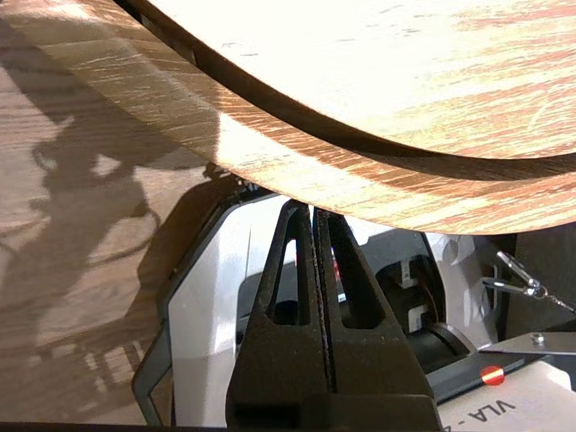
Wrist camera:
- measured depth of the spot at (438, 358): 41.3 cm
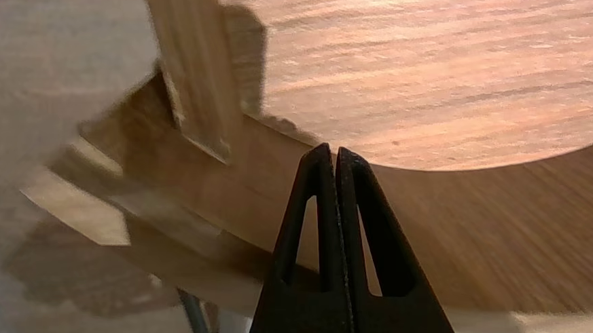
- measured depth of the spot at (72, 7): 68.6 cm
